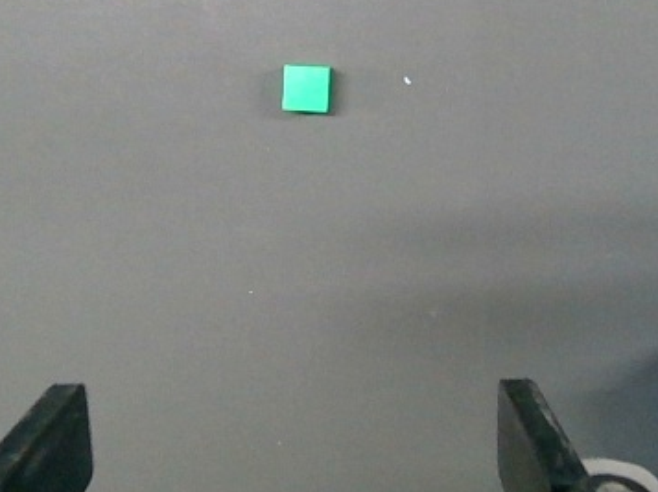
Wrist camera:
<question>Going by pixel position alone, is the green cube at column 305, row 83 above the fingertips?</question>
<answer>Yes.</answer>
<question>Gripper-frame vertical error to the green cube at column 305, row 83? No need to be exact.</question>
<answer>Shift 0.09 m up.</answer>
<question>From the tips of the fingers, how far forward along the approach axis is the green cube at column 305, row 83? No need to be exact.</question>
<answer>0.41 m ahead.</answer>
